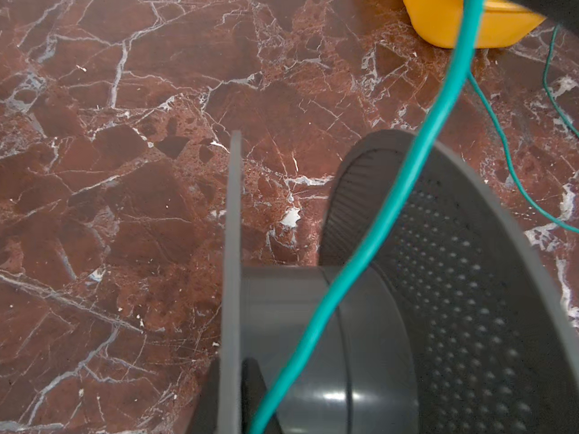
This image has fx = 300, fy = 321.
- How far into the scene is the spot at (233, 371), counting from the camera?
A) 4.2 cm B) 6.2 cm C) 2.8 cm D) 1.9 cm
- B)
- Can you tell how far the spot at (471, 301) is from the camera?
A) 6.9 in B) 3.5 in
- B)
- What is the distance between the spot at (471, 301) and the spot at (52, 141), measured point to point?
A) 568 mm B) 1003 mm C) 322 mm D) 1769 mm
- C)
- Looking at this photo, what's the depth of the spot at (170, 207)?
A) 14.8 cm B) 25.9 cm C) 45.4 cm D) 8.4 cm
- B)
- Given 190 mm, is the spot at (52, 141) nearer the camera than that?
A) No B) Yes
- A)
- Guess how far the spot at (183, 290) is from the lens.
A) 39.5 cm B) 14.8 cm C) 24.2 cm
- C)
